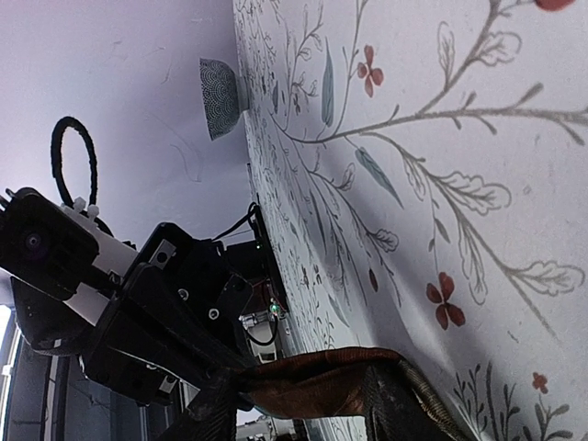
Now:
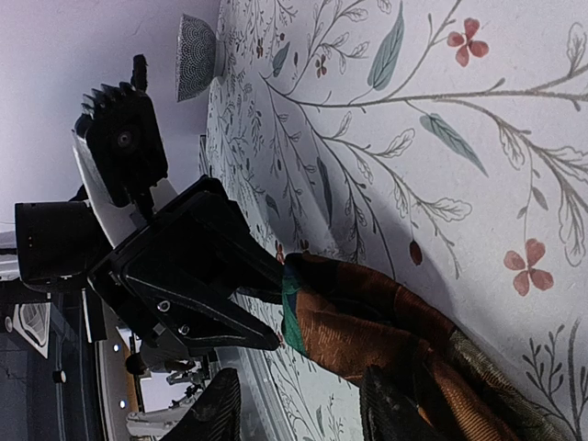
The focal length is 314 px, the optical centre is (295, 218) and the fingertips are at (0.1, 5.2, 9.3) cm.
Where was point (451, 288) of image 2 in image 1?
[398, 315]
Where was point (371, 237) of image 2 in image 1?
[348, 264]
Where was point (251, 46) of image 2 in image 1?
[259, 83]
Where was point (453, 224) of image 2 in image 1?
[390, 255]
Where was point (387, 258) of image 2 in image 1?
[359, 284]
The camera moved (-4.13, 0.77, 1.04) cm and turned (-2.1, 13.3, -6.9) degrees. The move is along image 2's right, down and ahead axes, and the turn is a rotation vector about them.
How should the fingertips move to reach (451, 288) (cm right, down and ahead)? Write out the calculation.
Match in image 1: (398, 315)
Lens distortion: significant, but it mostly cancels in the depth
With the camera's turn undone = (398, 315) rotated by (2.1, -13.3, 6.9) degrees = (310, 305)
Disparity in x = 310 - 451 = -141 px
Pixels from centre = 310 - 295 = 15 px
Depth = (focal length · move right - pixels from centre · move ahead) / disparity = (314 · (-4.13) - 15 · 1.04) / (-141) = (-1296.82 - 15.6) / (-141) = -1312.42 / (-141) = 9.3 cm
Right of the camera ≈ 5.2 cm
Down from the camera ≈ 2.3 cm
From the fingertips = (right, down, depth) - fingertips = (5.2, 2.3, 9.3) - (0.1, 5.2, 9.3) = (5.1, -2.9, 0.0) cm
Between the fingers? no
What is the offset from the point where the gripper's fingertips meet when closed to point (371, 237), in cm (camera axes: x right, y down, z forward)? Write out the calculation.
Match in image 1: (348, 264)
Lens distortion: small
With the camera's turn undone = (348, 264) rotated by (2.1, -13.3, 6.9) degrees = (270, 253)
Disparity in x = 270 - 371 = -101 px
Pixels from centre = 270 - 295 = -25 px
Depth = (focal length · move right - pixels from centre · move ahead) / disparity = (314 · (-4.13) - (-25) · 1.04) / (-101) = (-1296.82 - (-26)) / (-101) = -1270.82 / (-101) = 12.6 cm
Right of the camera = (x - centre x) · depth / focal length = (371 - 295) · 12.6 / 314 = 3.0 cm
Down from the camera = (y - centre y) · depth / focal length = (237 - 218) · 12.6 / 314 = 0.8 cm
From the fingertips = (right, down, depth) - fingertips = (3.0, 0.8, 12.6) - (0.1, 5.2, 9.3) = (2.9, -4.4, 3.3) cm
Between the fingers? no
